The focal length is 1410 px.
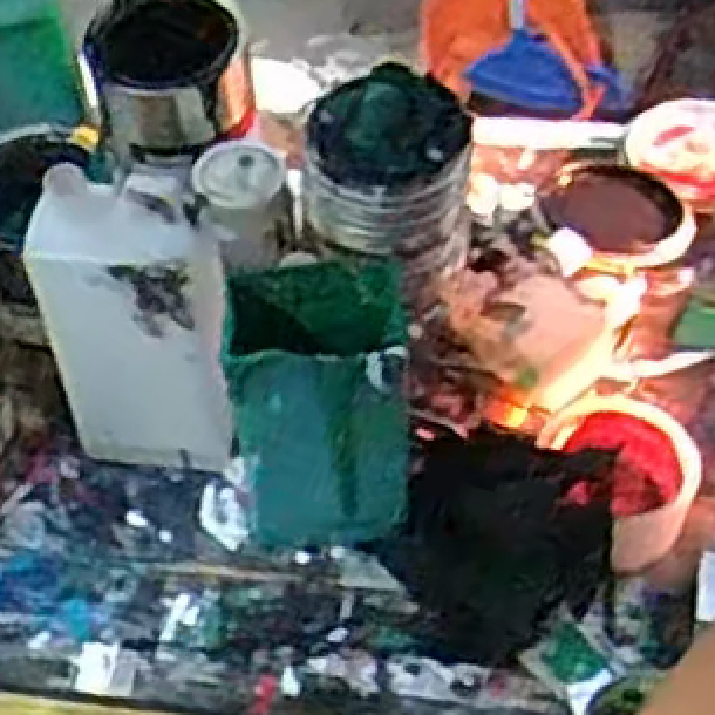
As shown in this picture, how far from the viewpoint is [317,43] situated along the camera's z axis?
2.591m

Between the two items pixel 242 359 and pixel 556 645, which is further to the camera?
pixel 556 645

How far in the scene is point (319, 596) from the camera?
85.6 centimetres

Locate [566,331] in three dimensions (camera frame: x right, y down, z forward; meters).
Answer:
(0.128, -0.016, 0.890)

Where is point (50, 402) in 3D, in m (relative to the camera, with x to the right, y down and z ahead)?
(-0.197, 0.029, 0.892)

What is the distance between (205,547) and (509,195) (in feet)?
1.222

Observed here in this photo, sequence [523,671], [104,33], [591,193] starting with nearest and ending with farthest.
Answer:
1. [523,671]
2. [104,33]
3. [591,193]

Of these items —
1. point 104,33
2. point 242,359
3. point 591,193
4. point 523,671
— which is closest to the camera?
point 242,359

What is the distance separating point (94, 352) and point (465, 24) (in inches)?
72.71

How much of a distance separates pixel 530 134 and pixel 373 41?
1550 millimetres

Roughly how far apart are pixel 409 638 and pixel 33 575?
0.774ft

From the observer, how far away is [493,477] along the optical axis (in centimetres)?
85.1

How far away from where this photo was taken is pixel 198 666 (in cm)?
83.6

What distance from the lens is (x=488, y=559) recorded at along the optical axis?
846 mm

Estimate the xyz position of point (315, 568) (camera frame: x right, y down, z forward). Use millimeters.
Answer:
(-26, 129, 861)

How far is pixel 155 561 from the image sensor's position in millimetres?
865

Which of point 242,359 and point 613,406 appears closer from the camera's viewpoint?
point 242,359

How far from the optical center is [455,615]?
0.839 meters

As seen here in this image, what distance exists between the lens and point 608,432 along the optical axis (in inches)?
34.58

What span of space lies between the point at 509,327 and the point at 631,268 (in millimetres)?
119

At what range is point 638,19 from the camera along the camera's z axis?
2.274 meters

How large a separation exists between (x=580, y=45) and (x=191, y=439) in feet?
5.264

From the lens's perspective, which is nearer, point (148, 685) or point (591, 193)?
point (148, 685)
